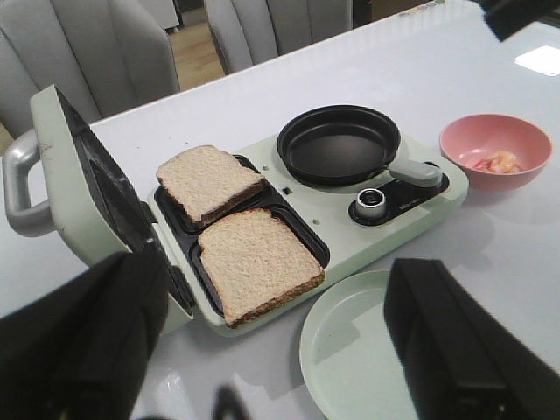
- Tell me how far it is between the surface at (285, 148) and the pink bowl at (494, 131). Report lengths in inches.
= 11.8
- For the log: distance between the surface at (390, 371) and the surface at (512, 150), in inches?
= 14.5
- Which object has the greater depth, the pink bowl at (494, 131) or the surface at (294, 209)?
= pink bowl at (494, 131)
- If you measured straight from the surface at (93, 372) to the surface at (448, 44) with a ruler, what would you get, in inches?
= 38.3
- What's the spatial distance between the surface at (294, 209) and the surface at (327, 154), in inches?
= 4.5
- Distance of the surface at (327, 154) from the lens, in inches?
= 23.5
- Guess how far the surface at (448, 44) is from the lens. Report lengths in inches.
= 35.5
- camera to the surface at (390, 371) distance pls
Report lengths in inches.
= 16.4
